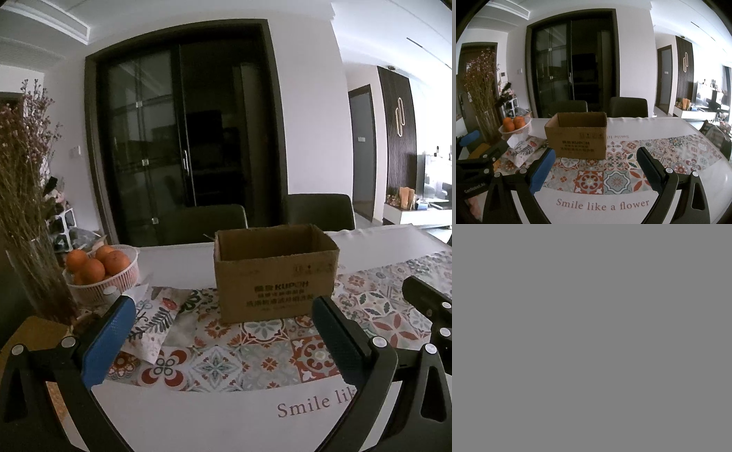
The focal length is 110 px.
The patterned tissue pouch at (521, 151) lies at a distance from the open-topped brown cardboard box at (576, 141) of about 25.9 cm.
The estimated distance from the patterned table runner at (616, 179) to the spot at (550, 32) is 207.2 cm.
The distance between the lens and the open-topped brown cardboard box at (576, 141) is 37.2 cm.
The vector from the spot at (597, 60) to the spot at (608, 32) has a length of 55.0 cm.
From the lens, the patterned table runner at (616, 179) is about 31.3 cm away.
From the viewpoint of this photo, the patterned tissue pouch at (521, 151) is 36.2 cm away.
